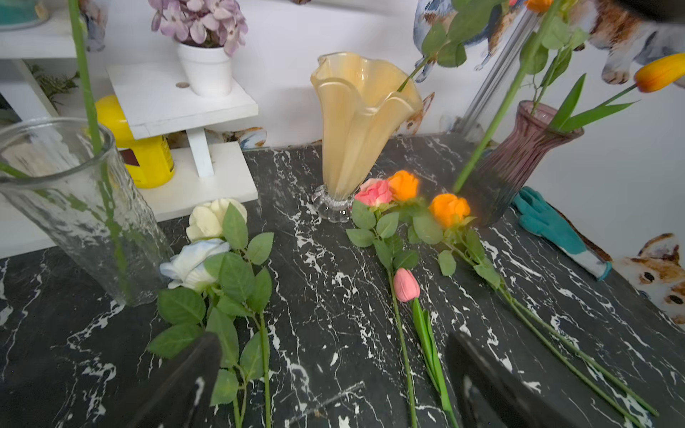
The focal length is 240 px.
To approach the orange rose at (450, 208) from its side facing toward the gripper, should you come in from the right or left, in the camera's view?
left
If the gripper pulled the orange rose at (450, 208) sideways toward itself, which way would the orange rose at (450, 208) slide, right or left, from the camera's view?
left
